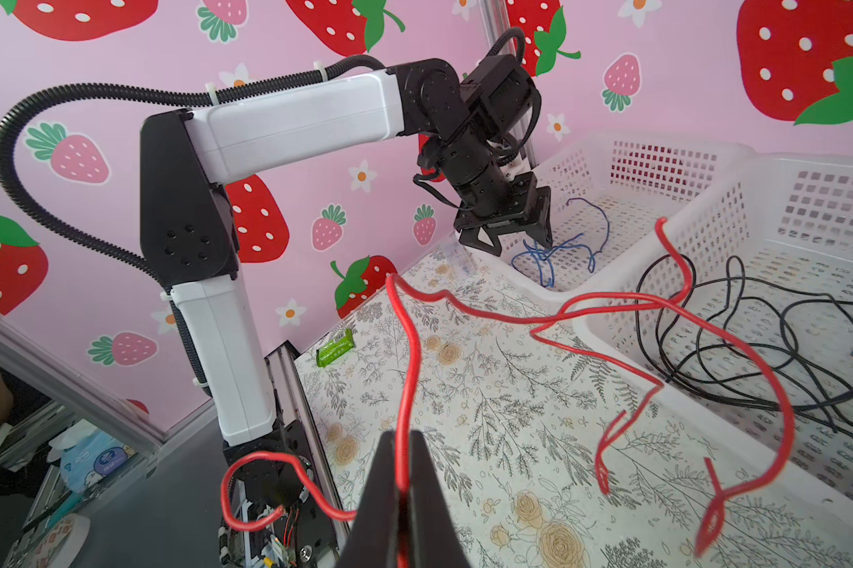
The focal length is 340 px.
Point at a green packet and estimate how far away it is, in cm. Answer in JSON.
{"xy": [339, 346], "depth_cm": 65.3}
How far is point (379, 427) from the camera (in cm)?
49.9
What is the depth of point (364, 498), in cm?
7.0
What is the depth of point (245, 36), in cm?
54.9
